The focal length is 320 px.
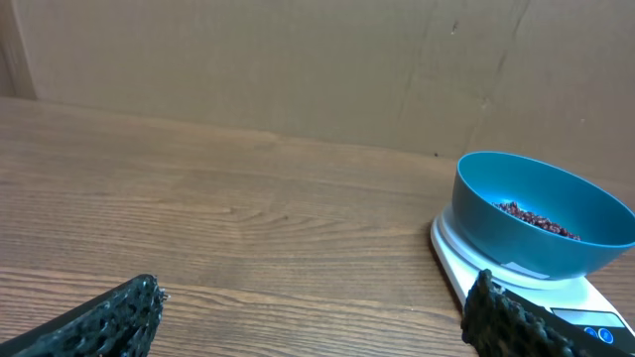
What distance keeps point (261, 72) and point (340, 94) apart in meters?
0.144

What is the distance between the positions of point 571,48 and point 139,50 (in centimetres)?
72.4

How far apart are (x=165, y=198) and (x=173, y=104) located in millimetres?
265

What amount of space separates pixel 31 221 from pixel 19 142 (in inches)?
8.17

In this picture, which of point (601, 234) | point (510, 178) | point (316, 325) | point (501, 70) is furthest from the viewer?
point (501, 70)

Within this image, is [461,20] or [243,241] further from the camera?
[461,20]

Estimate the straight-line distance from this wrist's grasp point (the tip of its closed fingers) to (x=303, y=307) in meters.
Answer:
0.209

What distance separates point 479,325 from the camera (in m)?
0.089

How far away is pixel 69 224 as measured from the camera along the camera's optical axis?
0.333m

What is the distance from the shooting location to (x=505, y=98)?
577 mm

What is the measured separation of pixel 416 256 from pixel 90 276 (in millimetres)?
325

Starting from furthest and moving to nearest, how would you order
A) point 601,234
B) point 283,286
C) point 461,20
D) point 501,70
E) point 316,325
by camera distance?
point 501,70
point 461,20
point 601,234
point 283,286
point 316,325

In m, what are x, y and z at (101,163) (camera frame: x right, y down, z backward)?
(-0.299, -0.022, -0.441)

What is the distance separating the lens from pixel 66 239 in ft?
1.035

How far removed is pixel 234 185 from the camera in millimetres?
439

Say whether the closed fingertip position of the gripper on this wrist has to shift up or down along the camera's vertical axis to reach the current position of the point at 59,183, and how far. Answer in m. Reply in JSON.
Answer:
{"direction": "up", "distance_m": 0.028}

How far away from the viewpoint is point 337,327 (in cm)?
27.5

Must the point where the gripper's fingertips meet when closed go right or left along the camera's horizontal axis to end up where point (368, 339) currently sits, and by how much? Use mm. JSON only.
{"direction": "right", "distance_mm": 43}

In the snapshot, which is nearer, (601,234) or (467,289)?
(467,289)

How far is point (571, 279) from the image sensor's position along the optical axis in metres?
0.299

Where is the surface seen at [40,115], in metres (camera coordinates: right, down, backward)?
(-0.470, -0.108, -0.539)

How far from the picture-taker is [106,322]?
0.236 ft

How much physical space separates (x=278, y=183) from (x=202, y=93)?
25.0 centimetres

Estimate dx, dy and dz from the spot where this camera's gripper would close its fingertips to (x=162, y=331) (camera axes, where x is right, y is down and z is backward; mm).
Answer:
(-121, 85, -154)

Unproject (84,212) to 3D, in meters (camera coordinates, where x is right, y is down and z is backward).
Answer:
(-0.257, 0.037, -0.351)

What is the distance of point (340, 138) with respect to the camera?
0.620m

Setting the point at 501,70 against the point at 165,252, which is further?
the point at 501,70
